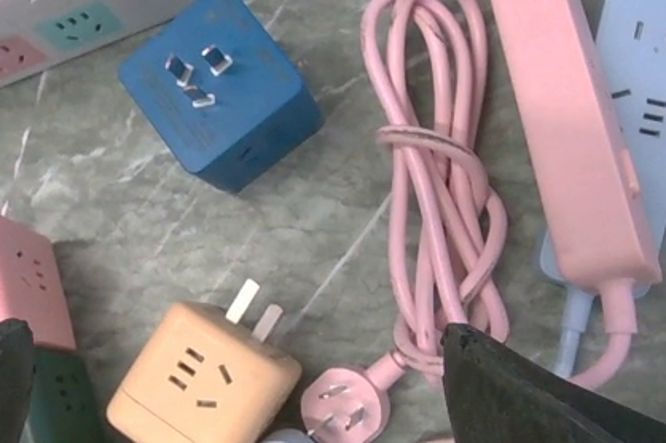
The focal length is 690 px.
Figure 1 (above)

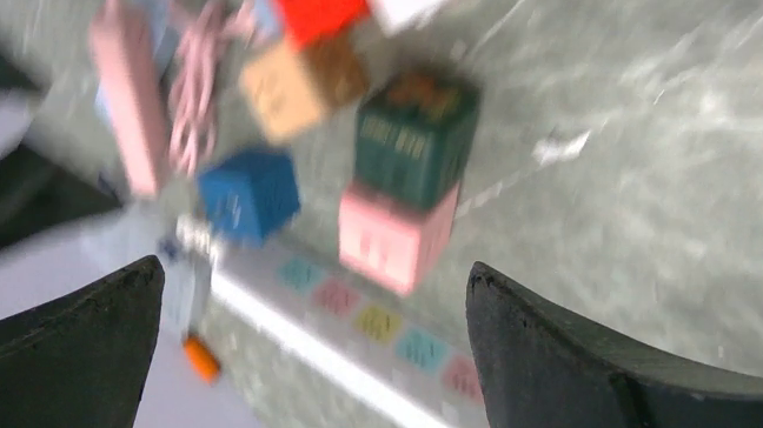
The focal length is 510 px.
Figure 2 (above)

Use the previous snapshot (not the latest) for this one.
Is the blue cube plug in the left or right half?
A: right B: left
B
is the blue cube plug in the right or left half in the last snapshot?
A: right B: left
B
